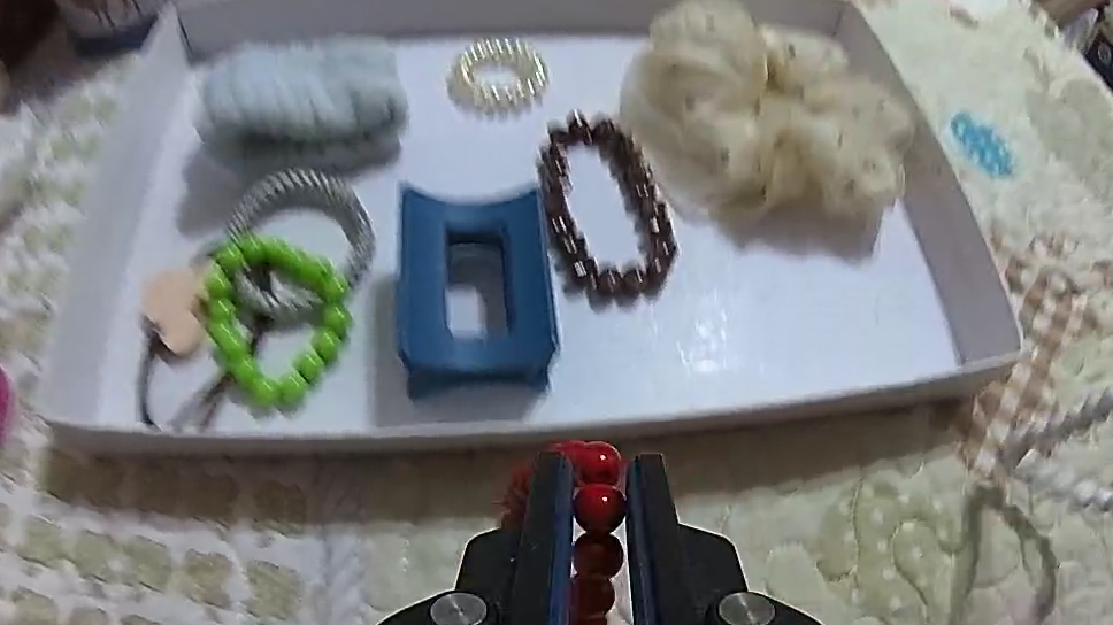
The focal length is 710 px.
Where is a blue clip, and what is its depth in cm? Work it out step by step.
Location: (439, 359)
Endpoints: (397, 294), (551, 281)
Apparent size = √((551 - 397)² + (294 - 281)²) = 155 px
True size ≈ 4.7 cm
Distance from the camera = focal length × true size / apparent size = 710 × 4.7 / 155 = 21.5 cm
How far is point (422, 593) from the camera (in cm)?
19.5
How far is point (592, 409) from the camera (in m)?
0.23
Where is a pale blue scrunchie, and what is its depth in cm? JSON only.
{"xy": [317, 105], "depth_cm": 24.2}
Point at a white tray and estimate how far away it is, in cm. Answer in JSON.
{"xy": [772, 322], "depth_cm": 25.3}
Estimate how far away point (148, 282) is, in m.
0.23
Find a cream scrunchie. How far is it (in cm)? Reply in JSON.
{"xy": [746, 120], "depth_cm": 26.6}
